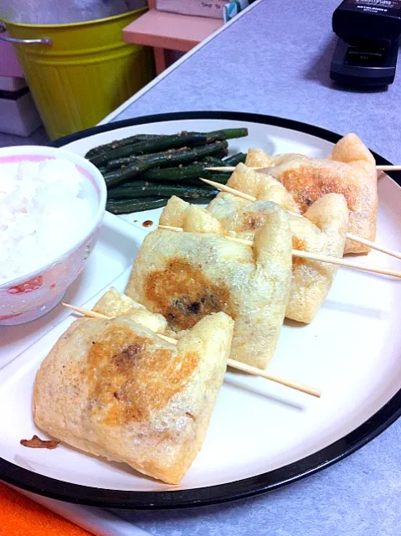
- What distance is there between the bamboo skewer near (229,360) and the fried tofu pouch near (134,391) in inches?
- 1.8 in.
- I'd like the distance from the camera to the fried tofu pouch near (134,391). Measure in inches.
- 11.2 in.
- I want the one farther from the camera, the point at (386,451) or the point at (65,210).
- The point at (65,210).
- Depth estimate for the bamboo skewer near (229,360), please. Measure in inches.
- 12.2 in.
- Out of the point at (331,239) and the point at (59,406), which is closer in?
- The point at (59,406).
